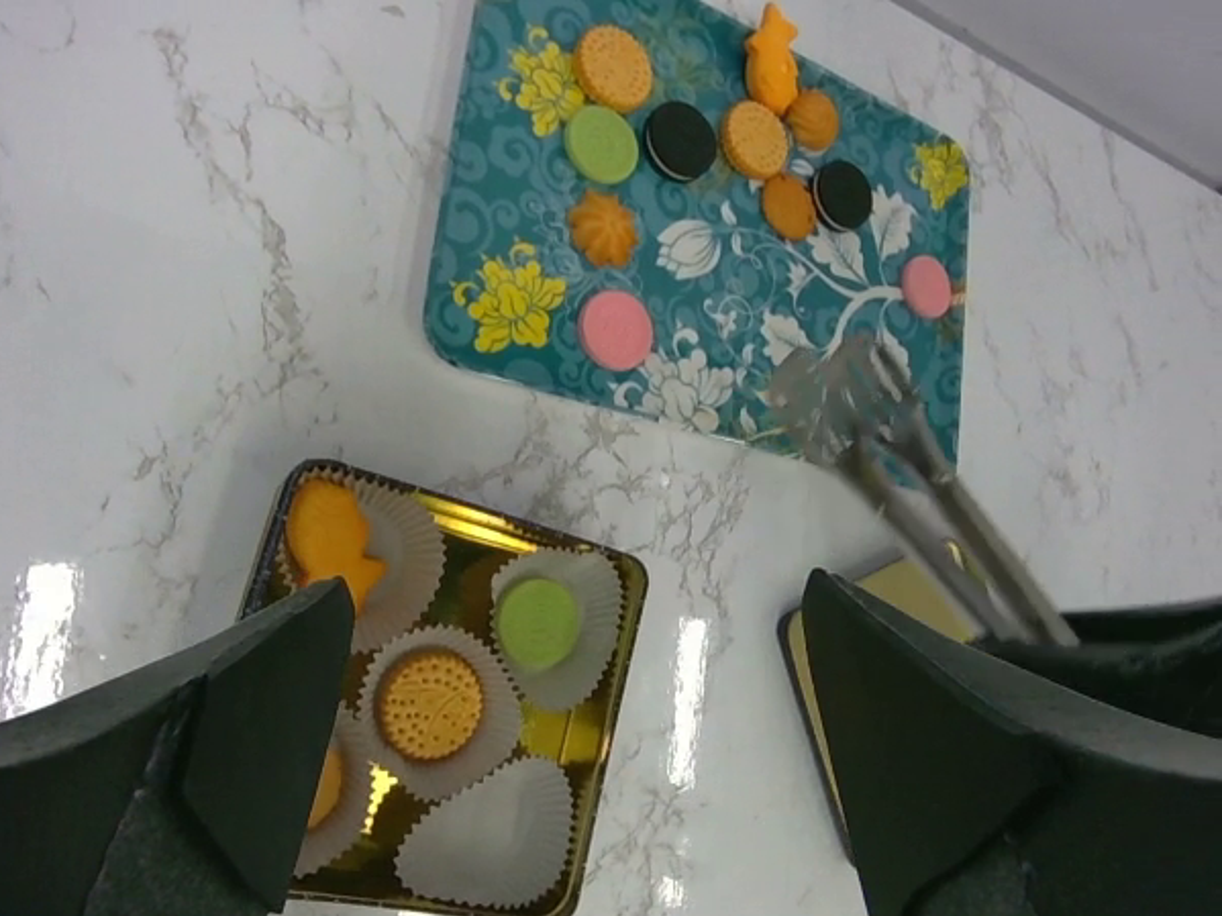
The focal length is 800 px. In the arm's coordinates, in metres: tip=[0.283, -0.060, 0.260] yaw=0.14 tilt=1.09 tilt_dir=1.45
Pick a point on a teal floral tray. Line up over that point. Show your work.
Teal floral tray: pixel (733, 307)
Going straight down, the gripper lands at: (341, 605)
Offset right in the picture: about 0.221 m
Offset up in the picture: about 0.179 m
Picture right, in the arm's axes = (cos(yaw), sin(yaw)) = (cos(0.14), sin(0.14)) = (0.990, 0.140)
Picture up, in the arm's axes = (-sin(yaw), cos(yaw)) = (-0.140, 0.990)
Move = offset right * picture right + offset up * picture up = 0.221 * (0.990, 0.140) + 0.179 * (-0.140, 0.990) = (0.194, 0.208) m
Target = tip + move = (0.283, -0.060) + (0.194, 0.208) = (0.477, 0.148) m
Length of the move = sqrt(0.194^2 + 0.208^2) = 0.284 m
Lined up already (within 0.02 m)? 0.284 >= 0.02, so no
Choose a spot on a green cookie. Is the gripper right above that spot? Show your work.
Green cookie: pixel (539, 619)
Going straight down, the gripper lands at: (341, 605)
Offset right in the picture: about 0.094 m
Offset up in the picture: about -0.007 m
Picture right, in the arm's axes = (cos(yaw), sin(yaw)) = (cos(0.14), sin(0.14)) = (0.990, 0.140)
Picture up, in the arm's axes = (-sin(yaw), cos(yaw)) = (-0.140, 0.990)
Move = offset right * picture right + offset up * picture up = 0.094 * (0.990, 0.140) + (-0.007) * (-0.140, 0.990) = (0.094, 0.006) m
Target = tip + move = (0.283, -0.060) + (0.094, 0.006) = (0.377, -0.054) m
Length of the move = sqrt(0.094^2 + 0.006^2) = 0.094 m
Lined up (within 0.02 m)? 0.094 >= 0.02, so no
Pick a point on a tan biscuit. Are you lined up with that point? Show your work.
Tan biscuit: pixel (429, 704)
Going straight down, the gripper lands at: (341, 605)
Offset right in the picture: about 0.038 m
Offset up in the picture: about -0.046 m
Picture right, in the arm's axes = (cos(yaw), sin(yaw)) = (cos(0.14), sin(0.14)) = (0.990, 0.140)
Picture up, in the arm's axes = (-sin(yaw), cos(yaw)) = (-0.140, 0.990)
Move = offset right * picture right + offset up * picture up = 0.038 * (0.990, 0.140) + (-0.046) * (-0.140, 0.990) = (0.044, -0.040) m
Target = tip + move = (0.283, -0.060) + (0.044, -0.040) = (0.327, -0.100) m
Length of the move = sqrt(0.044^2 + (-0.040)^2) = 0.059 m
Lined up (within 0.02 m)? 0.059 >= 0.02, so no
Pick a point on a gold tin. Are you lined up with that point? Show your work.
Gold tin: pixel (594, 757)
Going straight down, the gripper lands at: (341, 605)
Offset right in the picture: about 0.112 m
Offset up in the picture: about -0.071 m
Picture right, in the arm's axes = (cos(yaw), sin(yaw)) = (cos(0.14), sin(0.14)) = (0.990, 0.140)
Picture up, in the arm's axes = (-sin(yaw), cos(yaw)) = (-0.140, 0.990)
Move = offset right * picture right + offset up * picture up = 0.112 * (0.990, 0.140) + (-0.071) * (-0.140, 0.990) = (0.121, -0.055) m
Target = tip + move = (0.283, -0.060) + (0.121, -0.055) = (0.404, -0.115) m
Length of the move = sqrt(0.121^2 + (-0.055)^2) = 0.133 m
Lined up (within 0.02 m)? 0.133 >= 0.02, so no
